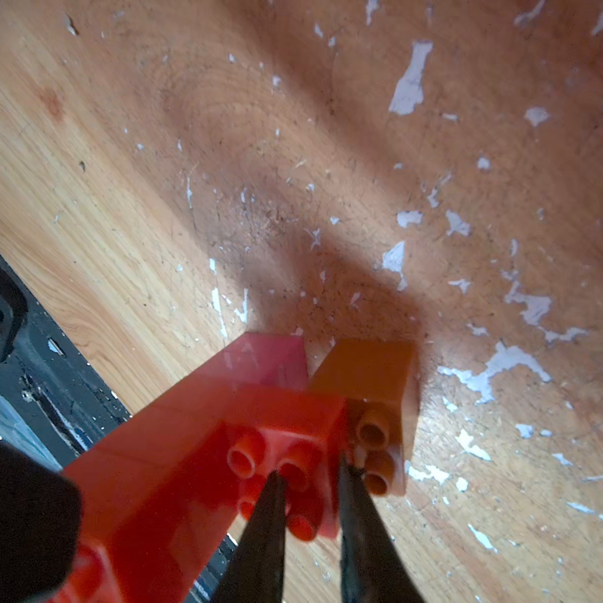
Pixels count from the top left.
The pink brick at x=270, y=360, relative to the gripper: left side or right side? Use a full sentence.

In the photo, the pink brick at x=270, y=360 is found to the left of the gripper.

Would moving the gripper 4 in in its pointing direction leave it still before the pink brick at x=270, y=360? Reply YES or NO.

NO

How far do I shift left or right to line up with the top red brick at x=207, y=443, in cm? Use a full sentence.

To be in line with the top red brick at x=207, y=443, the fingertips should slide 3.1 cm left.

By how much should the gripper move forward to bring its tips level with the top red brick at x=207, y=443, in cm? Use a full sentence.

Measured along the approach axis, the fingertips are short of the top red brick at x=207, y=443 by 0.6 cm.

